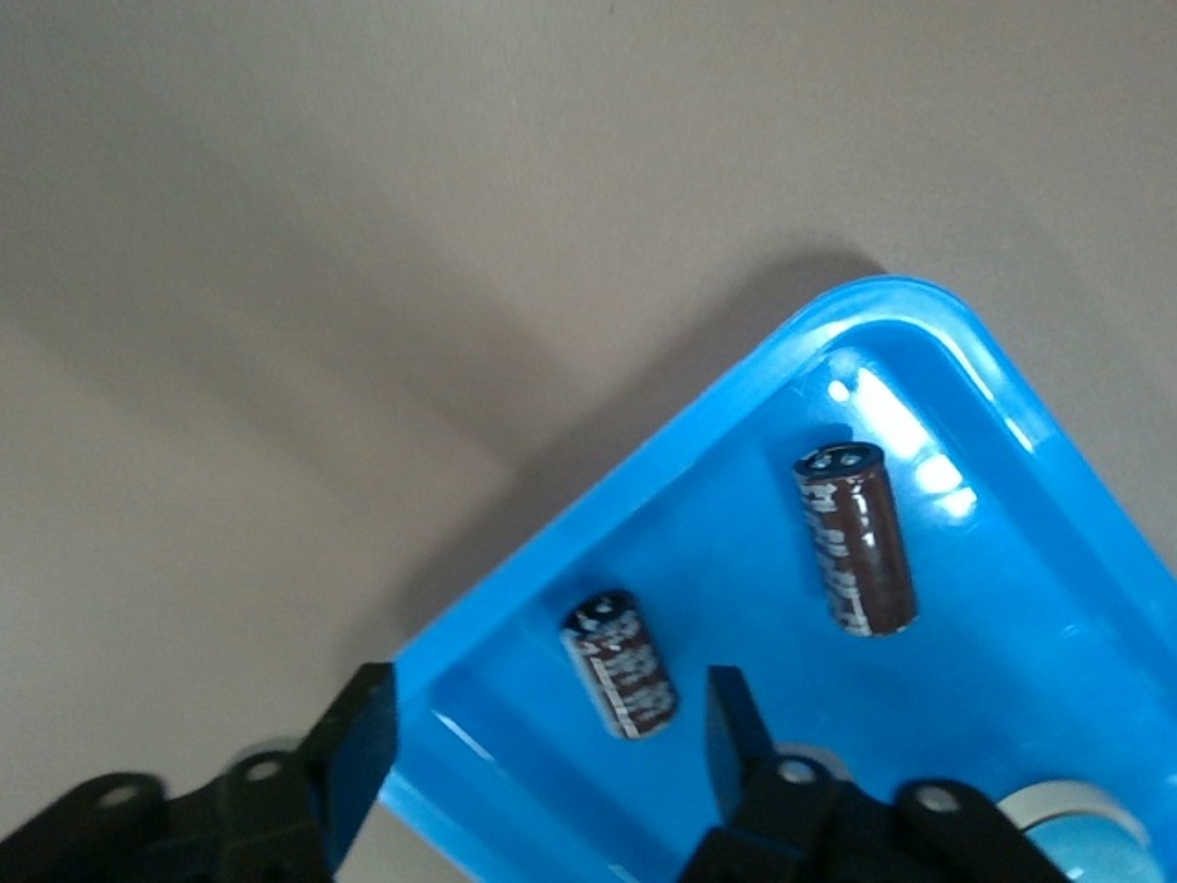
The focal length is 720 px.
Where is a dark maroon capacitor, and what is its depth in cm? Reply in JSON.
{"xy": [843, 482], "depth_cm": 22.4}
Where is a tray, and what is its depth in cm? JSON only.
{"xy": [1032, 672], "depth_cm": 27.4}
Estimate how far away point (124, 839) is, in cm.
9.7
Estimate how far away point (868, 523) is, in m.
0.23
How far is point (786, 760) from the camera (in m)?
0.11
